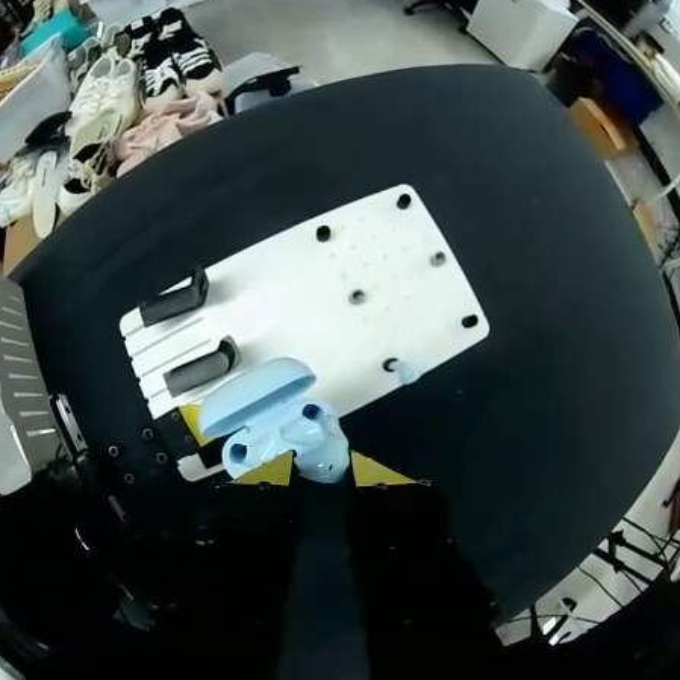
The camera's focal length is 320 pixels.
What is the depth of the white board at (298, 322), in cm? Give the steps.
Actual size ≈ 15.8 cm
Endpoints: (260, 242), (342, 414)
Size in pixels = √((342 - 260)² + (414 - 242)²) = 191 px
Distance = focal length · actual size / size in pixels = 320 · 15.8 / 191 = 26.5 cm
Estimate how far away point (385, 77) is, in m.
0.30
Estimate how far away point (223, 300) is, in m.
0.25
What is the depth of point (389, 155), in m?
0.28
